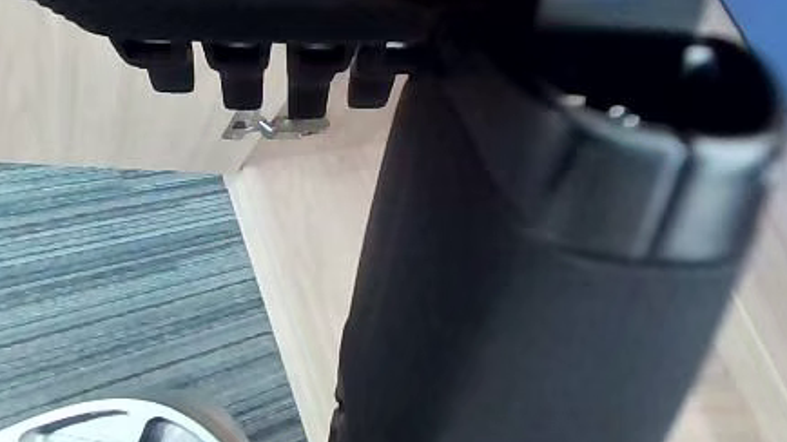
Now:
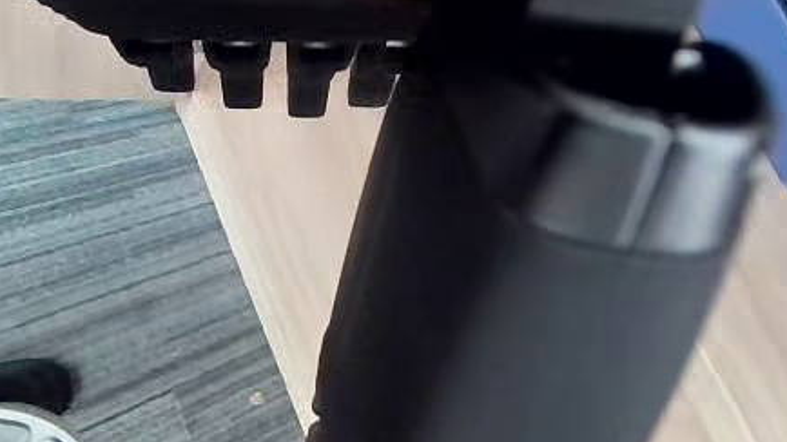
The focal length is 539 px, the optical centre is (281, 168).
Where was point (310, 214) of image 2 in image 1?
hidden
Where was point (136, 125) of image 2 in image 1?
[184, 195]
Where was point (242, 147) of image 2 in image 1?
[287, 220]
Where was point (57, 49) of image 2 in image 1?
[119, 122]
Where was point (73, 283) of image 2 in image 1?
[109, 359]
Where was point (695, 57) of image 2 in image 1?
on the gripper
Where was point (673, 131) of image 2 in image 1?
on the gripper
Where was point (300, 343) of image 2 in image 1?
hidden
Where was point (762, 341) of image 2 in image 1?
out of view
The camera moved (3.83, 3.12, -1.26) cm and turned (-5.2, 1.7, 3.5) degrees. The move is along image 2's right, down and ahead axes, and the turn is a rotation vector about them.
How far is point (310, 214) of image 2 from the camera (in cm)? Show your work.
Same point in image 1: hidden, so can't triangulate
Estimated depth ≈ 61.6 cm
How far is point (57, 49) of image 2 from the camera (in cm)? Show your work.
Same point in image 1: (119, 122)
Lens distortion: small
Corrected for the turn = (119, 122) rotated by (5.2, -1.7, -3.5) degrees = (95, 82)
Disparity in x = 95 - 57 = 38 px
Pixels from centre = 95 - 281 = -186 px
Depth = (focal length * move right - pixels from centre * move ahead) / disparity = (539 * 3.83 - (-186) * (-1.26)) / 38 = (2064.37 - 234.36) / 38 = 1830.01 / 38 = 48.2 cm
